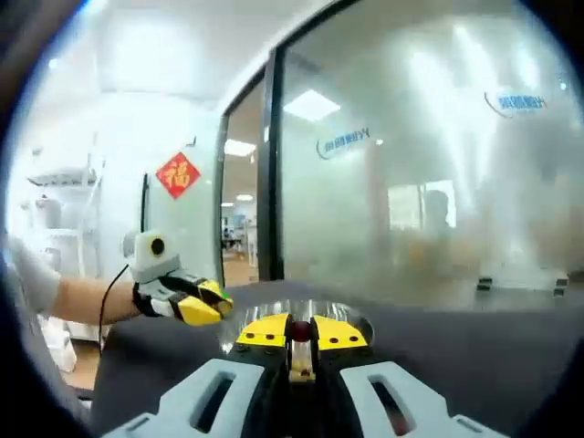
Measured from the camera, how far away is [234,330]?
0.232 metres

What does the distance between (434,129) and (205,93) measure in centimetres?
209.1

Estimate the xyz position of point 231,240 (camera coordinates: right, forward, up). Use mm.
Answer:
(-661, 1755, -158)

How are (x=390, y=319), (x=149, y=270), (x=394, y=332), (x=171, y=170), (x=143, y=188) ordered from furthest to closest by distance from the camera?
(x=171, y=170)
(x=143, y=188)
(x=390, y=319)
(x=394, y=332)
(x=149, y=270)

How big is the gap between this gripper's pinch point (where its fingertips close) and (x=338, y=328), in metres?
0.040

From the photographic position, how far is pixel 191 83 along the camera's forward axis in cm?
130.8

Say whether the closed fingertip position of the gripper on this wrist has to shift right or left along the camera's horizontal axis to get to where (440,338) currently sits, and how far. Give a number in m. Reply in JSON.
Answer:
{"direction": "right", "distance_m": 0.265}

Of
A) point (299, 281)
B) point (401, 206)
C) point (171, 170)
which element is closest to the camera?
point (401, 206)

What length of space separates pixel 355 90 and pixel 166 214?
67.34 inches

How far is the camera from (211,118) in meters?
1.658

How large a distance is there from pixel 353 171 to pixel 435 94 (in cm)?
39.6

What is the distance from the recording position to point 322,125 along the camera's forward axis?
0.715m

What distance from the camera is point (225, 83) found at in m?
1.425

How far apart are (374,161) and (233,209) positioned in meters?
1.513

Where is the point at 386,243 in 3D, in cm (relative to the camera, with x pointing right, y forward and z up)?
(25.9, 54.2, -5.8)

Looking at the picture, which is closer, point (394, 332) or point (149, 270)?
point (149, 270)

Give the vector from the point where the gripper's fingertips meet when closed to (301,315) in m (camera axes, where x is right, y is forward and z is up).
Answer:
(-0.010, 0.170, -0.098)

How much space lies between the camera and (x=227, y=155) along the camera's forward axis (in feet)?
5.773

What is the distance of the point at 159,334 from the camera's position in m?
0.279

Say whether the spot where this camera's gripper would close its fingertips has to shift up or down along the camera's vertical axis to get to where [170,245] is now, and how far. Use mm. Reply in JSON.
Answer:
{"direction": "up", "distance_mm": 24}

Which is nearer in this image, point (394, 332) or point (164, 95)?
point (394, 332)

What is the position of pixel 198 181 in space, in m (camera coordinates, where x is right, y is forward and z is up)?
(-0.963, 1.607, 0.403)

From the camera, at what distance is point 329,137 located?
0.690 m

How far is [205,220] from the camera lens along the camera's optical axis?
1636mm

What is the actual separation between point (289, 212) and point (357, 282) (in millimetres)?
441

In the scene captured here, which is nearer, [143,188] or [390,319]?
[390,319]

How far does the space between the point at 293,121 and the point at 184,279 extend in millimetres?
870
